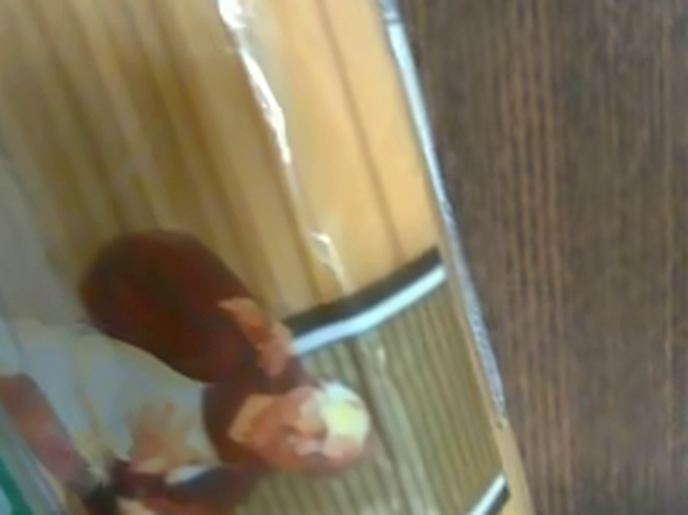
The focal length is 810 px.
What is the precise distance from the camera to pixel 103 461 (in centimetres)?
8.8

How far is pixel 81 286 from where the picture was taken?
8.1 centimetres

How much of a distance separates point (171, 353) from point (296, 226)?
0.67 inches

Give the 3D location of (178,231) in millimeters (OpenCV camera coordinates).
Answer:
(-14, -2, 78)

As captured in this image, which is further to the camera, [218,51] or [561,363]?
[561,363]

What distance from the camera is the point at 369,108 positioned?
84 mm

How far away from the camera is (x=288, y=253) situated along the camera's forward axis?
8.0 centimetres

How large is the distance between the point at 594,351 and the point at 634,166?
2.6cm

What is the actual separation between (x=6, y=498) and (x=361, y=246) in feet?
0.182

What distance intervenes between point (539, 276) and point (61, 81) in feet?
0.198

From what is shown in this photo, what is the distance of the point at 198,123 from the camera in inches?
3.02

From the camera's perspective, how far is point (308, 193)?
80 mm

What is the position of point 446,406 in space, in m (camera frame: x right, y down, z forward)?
(0.012, 0.017, 0.090)

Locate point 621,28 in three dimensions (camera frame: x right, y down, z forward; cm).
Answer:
(3.3, -2.7, 9.3)

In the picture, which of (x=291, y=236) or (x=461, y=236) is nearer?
(x=291, y=236)

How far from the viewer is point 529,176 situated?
4.00 inches

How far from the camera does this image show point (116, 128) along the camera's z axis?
0.077m

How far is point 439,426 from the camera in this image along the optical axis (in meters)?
0.089

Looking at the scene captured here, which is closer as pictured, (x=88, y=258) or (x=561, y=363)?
(x=88, y=258)

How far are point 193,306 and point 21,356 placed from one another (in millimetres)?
19
